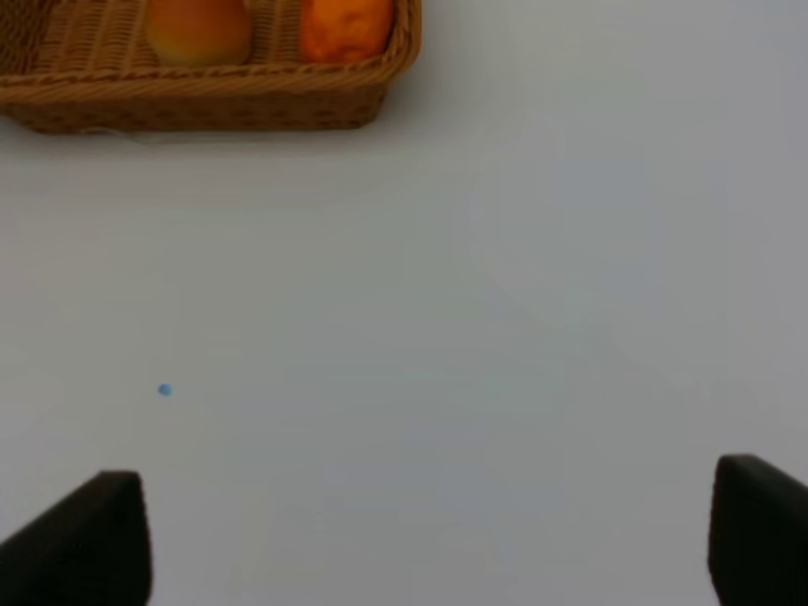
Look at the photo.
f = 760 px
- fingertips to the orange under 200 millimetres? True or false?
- False
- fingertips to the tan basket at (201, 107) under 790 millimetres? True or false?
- True
